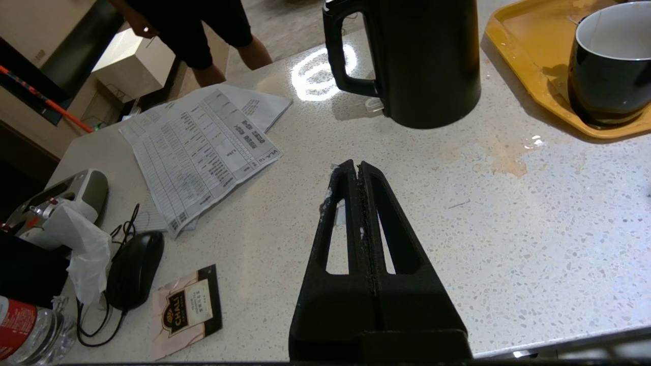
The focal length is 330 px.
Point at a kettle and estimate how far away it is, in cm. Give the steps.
Pixel: (427, 61)
Endpoints: (329, 64), (479, 64)
Size in the image = 479 - 329 = 150 px
Actual size: about 18.8 cm
Distance = focal length * actual size / size in the image = 330 * 18.8 / 150 = 41.4 cm
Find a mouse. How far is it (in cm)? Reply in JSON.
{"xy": [135, 270], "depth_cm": 45.3}
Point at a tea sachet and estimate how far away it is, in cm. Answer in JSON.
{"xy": [185, 310], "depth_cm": 41.7}
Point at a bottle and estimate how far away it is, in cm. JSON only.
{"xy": [25, 330], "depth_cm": 40.9}
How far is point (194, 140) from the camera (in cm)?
60.6
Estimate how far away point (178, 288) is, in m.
0.441
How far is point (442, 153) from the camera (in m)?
0.425
